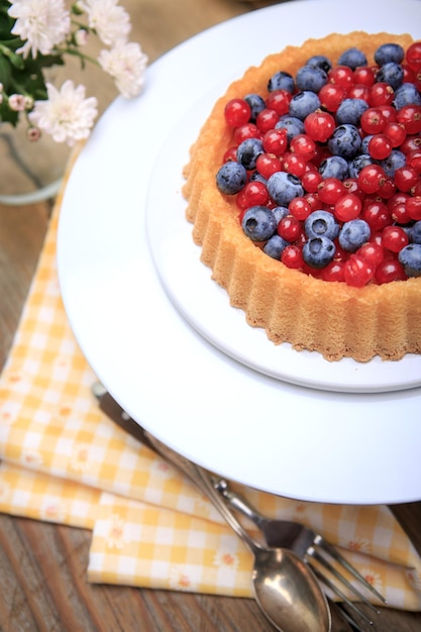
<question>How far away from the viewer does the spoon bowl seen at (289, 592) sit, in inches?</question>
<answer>approx. 21 inches</answer>
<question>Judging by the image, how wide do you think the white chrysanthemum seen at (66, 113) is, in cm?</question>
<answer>approx. 4 centimeters</answer>
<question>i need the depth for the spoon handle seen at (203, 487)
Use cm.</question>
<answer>approx. 56 centimeters</answer>
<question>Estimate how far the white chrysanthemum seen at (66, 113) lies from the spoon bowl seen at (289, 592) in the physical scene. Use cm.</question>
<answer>approx. 29 centimeters</answer>
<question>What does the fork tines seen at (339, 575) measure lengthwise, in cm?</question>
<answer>approx. 5 centimeters</answer>
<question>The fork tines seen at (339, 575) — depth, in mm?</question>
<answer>approx. 540 millimeters</answer>
